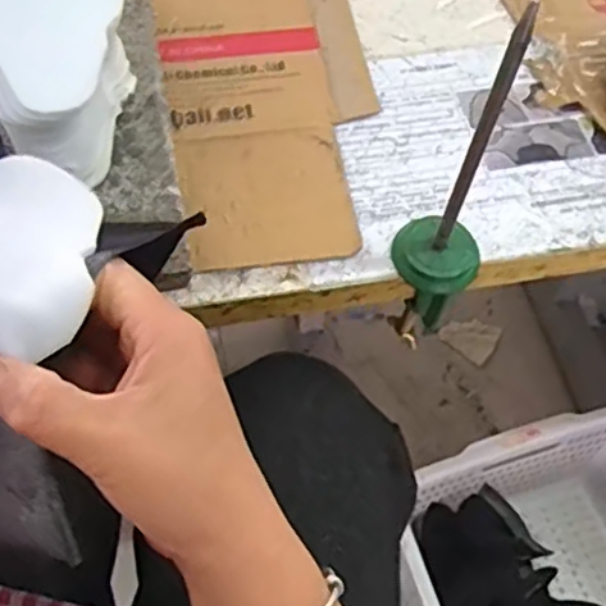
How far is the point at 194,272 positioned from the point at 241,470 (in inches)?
10.66

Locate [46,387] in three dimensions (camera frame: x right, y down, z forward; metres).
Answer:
(-0.090, 0.029, 0.265)

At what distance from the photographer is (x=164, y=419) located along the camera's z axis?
0.282 m

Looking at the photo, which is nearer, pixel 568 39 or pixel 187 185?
pixel 187 185

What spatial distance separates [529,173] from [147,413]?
433mm

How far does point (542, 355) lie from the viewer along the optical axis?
1.363 meters

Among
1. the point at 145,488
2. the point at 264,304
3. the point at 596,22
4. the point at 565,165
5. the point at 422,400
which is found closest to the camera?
the point at 145,488

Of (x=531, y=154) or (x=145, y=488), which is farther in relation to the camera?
(x=531, y=154)

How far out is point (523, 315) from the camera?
4.565 feet

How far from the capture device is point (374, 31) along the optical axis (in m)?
0.682

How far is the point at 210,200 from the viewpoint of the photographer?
0.578m

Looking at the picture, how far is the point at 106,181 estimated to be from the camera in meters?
0.549

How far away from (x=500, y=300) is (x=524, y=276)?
819mm

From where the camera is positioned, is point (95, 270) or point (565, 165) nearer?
point (95, 270)

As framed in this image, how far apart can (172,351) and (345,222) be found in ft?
1.004

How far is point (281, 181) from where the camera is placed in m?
0.593

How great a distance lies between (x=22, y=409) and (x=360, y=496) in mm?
340

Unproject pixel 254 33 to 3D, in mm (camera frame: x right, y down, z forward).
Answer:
(-44, -243, 663)

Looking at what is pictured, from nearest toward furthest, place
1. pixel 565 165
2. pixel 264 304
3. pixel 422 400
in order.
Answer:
pixel 264 304 → pixel 565 165 → pixel 422 400

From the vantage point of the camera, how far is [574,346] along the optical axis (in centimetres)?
135.5

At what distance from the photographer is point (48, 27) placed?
1.697ft

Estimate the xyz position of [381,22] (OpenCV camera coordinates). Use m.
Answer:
(0.073, -0.261, 0.689)

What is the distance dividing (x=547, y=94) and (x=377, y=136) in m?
0.157
